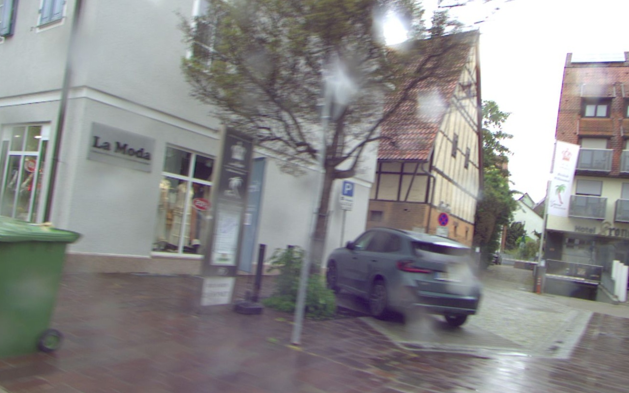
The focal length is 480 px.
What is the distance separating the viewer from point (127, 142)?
29.6 feet

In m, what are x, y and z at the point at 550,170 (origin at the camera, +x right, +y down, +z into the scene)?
(15.28, -1.63, 30.25)

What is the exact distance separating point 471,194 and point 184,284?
20374 mm

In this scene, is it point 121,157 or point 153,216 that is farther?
point 153,216

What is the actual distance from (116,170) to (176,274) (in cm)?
236

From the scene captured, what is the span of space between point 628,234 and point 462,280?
26.0 metres

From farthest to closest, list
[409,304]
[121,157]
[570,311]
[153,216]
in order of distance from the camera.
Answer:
[570,311] > [153,216] > [121,157] > [409,304]

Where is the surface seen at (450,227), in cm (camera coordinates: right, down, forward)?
(671, 146, 2317)

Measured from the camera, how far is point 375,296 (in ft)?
28.3

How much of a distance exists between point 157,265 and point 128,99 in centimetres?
309

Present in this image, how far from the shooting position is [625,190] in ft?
93.8

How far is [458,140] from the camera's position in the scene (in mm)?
23145

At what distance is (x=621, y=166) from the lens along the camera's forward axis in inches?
1108

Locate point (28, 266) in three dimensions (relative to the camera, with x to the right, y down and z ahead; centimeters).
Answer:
(-239, 57, 410)

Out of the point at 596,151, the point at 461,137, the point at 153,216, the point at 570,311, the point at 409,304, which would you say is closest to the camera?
the point at 409,304

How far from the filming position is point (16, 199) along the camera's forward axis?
32.1 feet

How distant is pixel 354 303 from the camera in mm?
10320

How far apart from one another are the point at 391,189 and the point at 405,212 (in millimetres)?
1261

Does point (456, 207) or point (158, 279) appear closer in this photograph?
point (158, 279)

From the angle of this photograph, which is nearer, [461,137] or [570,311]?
[570,311]

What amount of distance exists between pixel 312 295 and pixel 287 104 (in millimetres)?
3056

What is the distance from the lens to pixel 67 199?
837 centimetres

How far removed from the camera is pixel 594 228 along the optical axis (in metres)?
29.0
